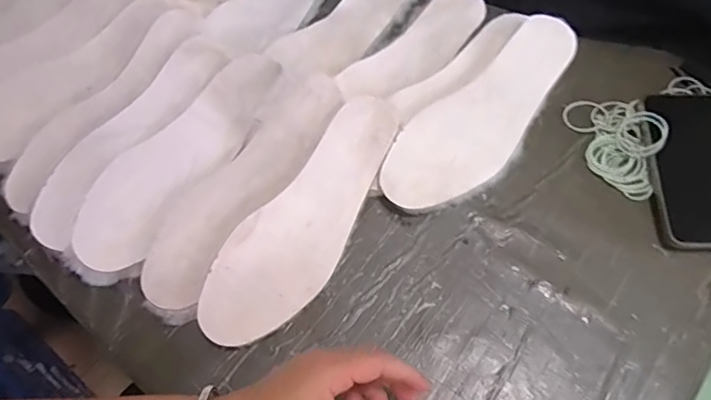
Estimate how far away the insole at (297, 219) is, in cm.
46.2
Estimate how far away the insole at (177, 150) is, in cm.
49.2
